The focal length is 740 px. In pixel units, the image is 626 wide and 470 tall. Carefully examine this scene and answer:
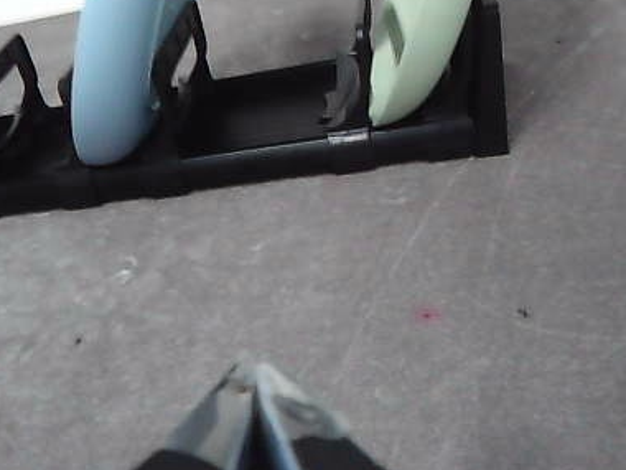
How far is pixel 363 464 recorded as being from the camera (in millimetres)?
94

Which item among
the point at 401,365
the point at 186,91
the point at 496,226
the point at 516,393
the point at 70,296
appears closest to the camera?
the point at 516,393

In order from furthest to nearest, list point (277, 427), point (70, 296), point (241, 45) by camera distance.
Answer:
point (241, 45) > point (70, 296) > point (277, 427)

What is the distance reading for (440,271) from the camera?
327mm

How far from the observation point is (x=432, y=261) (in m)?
0.334

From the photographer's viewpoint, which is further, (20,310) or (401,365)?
(20,310)

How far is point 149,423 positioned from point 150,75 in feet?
0.602

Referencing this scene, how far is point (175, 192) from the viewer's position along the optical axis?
0.424m

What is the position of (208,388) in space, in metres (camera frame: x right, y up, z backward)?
(-0.042, -0.062, -0.297)

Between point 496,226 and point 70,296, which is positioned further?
point 70,296

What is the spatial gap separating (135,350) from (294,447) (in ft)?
0.788

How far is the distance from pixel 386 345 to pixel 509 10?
0.327m

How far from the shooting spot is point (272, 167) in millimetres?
413

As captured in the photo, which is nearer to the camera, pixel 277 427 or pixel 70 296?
pixel 277 427

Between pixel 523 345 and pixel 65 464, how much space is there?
0.179m

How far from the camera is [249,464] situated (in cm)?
11.5

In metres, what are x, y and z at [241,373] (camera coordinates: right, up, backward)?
(-0.012, -0.023, -0.123)

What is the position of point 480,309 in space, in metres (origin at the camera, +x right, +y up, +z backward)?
(0.067, -0.030, -0.304)

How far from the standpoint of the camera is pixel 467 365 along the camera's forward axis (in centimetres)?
28.2

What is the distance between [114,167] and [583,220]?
0.819ft

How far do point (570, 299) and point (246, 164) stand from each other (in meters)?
0.191

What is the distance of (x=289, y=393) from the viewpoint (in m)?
0.116

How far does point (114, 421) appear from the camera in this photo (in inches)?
11.50
